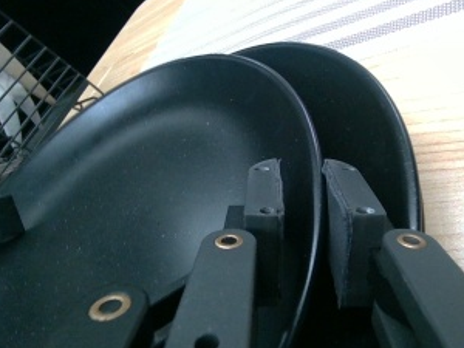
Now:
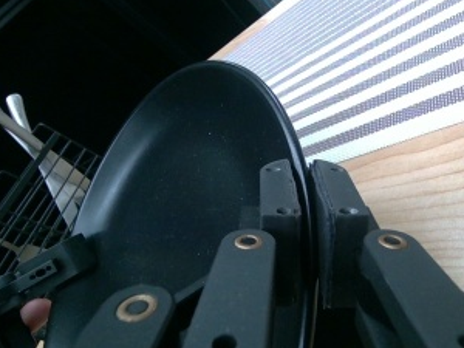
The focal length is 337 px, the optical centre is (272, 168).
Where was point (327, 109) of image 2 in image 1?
[330, 13]
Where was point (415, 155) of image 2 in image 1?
[438, 55]
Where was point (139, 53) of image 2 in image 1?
out of view
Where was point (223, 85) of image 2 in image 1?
moved
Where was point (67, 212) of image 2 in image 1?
[1, 107]
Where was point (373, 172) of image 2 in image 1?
[383, 74]
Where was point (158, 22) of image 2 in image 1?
out of view
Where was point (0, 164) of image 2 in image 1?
out of view
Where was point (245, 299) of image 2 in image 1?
on the gripper
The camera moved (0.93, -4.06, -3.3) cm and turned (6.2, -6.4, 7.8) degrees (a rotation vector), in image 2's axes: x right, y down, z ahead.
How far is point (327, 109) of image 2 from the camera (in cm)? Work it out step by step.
Same point in image 1: (330, 13)
Lens distortion: small
With the camera's turn undone = (330, 13) rotated by (-6.2, 6.4, -7.8) degrees = (347, 44)
Shift in y = 44 − 109 = -65 px
Pixels from centre = 44 − 168 = -124 px
Depth = (focal length × move down − pixels from centre × move ahead) ÷ shift = (337 × (-4.06) − (-124) × (-3.3)) ÷ (-65) = (-1368.22 − 409.2) ÷ (-65) = -1777.42 ÷ (-65) = 27.3 cm
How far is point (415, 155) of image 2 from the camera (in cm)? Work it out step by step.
Same point in image 1: (438, 55)
Lens distortion: small
With the camera's turn undone = (438, 55) rotated by (-6.2, 6.4, -7.8) degrees = (465, 64)
Shift in y = 64 − 155 = -91 px
Pixels from centre = 64 − 168 = -104 px
Depth = (focal length × move down − pixels from centre × move ahead) ÷ shift = (337 × (-4.06) − (-104) × (-3.3)) ÷ (-91) = (-1368.22 − 343.2) ÷ (-91) = -1711.42 ÷ (-91) = 18.8 cm
